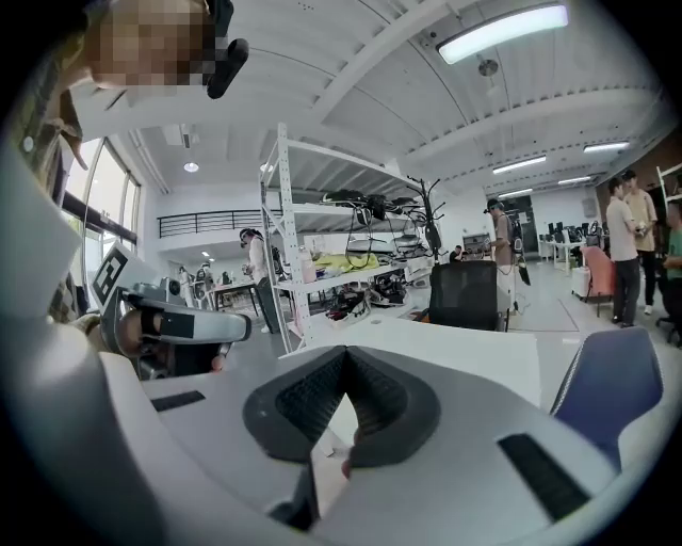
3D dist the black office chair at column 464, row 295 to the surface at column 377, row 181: 1.31 metres.
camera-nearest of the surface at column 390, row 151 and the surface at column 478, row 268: The surface at column 478, row 268.
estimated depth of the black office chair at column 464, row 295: 0.97 metres.
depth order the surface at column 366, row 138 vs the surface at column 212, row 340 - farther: The surface at column 366, row 138.
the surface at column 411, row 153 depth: 2.50 metres.
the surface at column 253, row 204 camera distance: 5.91 metres.
